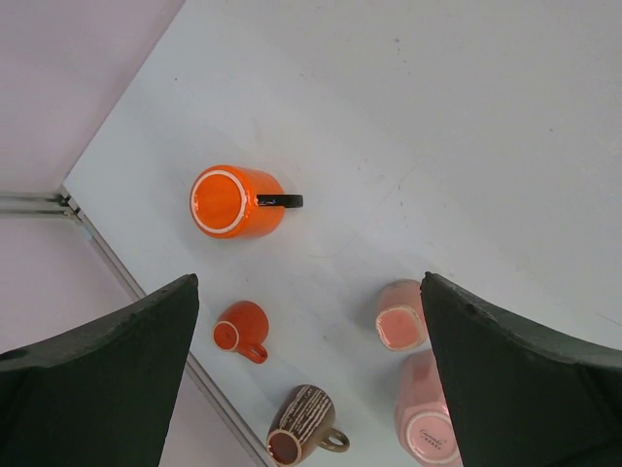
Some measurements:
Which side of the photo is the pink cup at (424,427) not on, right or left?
Left.
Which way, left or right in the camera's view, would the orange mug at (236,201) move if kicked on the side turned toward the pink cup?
Left.
